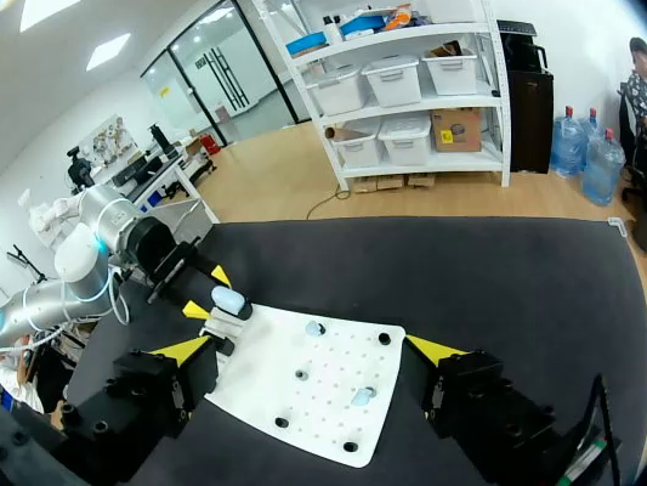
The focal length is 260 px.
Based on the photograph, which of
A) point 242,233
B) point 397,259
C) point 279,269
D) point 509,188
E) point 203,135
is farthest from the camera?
point 203,135

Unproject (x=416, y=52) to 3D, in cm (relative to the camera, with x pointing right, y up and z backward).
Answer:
(62.2, 125.4, -126.5)

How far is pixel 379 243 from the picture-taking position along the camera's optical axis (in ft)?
1.22

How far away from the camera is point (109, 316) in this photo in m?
0.51

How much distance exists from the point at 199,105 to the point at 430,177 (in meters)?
3.96

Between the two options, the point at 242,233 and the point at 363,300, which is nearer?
the point at 363,300

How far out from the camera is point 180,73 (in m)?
3.11

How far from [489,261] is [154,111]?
5.34 metres

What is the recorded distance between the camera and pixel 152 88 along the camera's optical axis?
336.3 centimetres

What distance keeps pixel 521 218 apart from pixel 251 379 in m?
0.43

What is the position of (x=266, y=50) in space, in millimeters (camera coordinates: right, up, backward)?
(-747, 2623, -2702)

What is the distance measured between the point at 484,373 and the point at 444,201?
154.4 cm

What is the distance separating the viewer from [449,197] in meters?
1.42

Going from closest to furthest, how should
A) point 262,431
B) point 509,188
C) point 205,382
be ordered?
point 205,382 → point 262,431 → point 509,188

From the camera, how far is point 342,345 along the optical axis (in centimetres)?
27.2

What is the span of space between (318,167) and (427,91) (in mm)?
1247

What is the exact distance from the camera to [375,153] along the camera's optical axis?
5.056 ft

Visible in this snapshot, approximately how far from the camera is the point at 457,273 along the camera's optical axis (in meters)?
0.29

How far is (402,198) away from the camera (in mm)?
1569

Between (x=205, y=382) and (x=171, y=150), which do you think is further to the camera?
(x=171, y=150)

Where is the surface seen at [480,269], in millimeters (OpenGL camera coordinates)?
(196, -31, -277)

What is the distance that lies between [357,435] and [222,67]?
4290 mm
